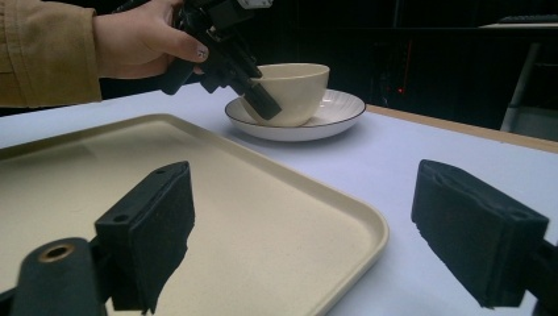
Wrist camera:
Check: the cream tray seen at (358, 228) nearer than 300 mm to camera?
Yes.
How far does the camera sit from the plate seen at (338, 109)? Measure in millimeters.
401 mm.
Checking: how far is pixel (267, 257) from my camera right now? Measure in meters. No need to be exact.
0.18 m.
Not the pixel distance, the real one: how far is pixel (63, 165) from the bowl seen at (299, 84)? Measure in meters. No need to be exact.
0.26 m.
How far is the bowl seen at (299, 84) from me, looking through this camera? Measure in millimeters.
310 mm.
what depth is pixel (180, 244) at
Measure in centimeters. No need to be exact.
8 cm.
